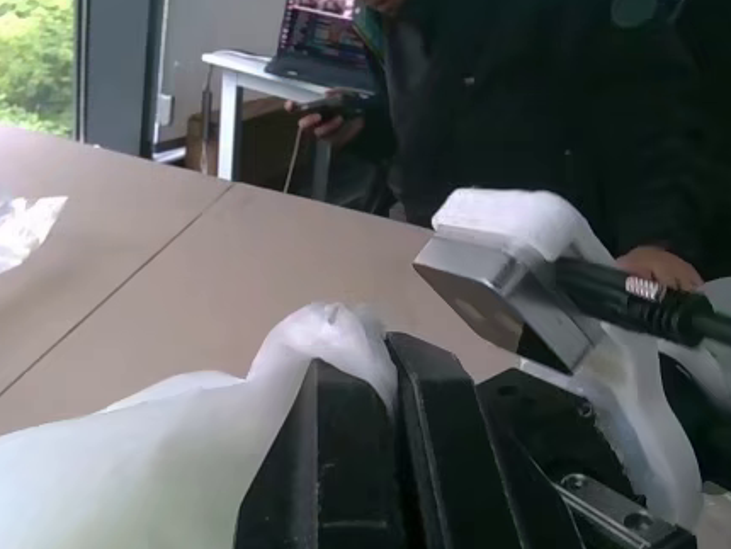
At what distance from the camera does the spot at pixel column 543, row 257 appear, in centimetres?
14.7cm
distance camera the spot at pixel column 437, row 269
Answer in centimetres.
15.6cm
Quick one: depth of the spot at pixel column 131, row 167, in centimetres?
64.8cm
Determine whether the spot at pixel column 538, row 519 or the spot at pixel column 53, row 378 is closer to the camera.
the spot at pixel column 538, row 519
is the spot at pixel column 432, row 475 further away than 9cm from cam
no
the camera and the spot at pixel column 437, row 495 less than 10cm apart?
yes
